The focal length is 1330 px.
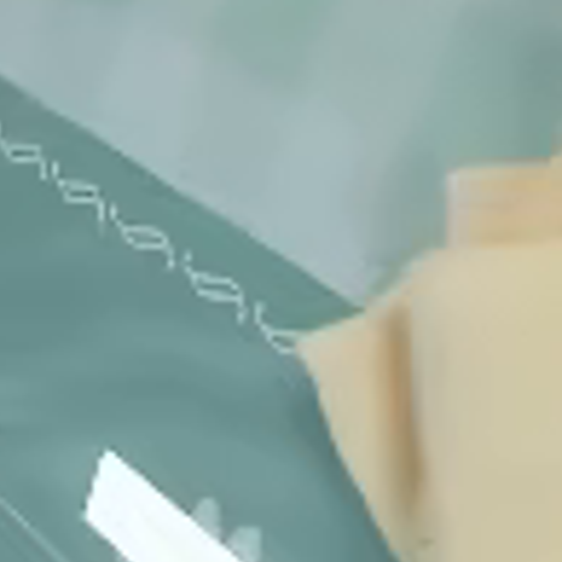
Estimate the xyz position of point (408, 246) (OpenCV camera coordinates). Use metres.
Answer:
(0.031, -0.008, 0.329)

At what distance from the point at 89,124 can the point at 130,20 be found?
0.035 m

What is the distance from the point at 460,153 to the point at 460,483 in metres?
0.077

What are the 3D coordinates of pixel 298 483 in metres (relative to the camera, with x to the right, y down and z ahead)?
(0.005, 0.055, 0.357)

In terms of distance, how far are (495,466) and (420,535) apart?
0.029 m

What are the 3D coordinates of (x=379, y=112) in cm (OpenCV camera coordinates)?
(2.4, -4.1, 33.5)

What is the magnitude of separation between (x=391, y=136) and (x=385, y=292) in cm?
3.8

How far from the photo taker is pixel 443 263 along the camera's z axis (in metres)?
0.315

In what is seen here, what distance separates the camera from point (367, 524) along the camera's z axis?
1.117 ft

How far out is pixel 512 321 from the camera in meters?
0.300

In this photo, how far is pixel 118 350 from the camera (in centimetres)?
40.9

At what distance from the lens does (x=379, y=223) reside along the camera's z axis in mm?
335

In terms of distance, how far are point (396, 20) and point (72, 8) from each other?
0.130 m

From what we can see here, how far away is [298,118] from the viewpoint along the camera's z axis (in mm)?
355

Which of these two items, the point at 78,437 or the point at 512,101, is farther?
the point at 78,437

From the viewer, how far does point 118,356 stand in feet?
1.342

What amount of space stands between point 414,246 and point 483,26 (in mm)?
53

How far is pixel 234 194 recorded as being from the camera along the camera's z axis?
1.219 feet

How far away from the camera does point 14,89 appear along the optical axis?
44.5 centimetres
